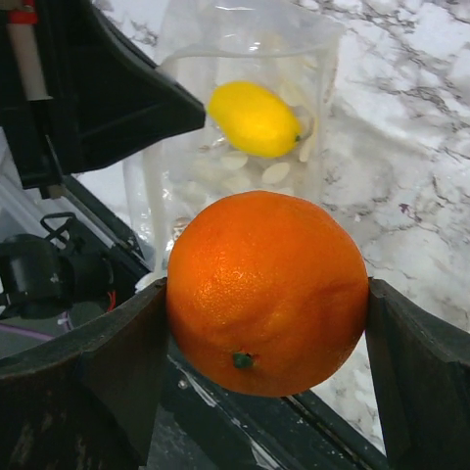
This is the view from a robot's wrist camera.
A gripper closing on the yellow fruit at pixel (x=258, y=122) needs an opening of about 0.064 metres.
A gripper closing on the orange fruit at pixel (x=266, y=288) needs an opening of about 0.067 metres.
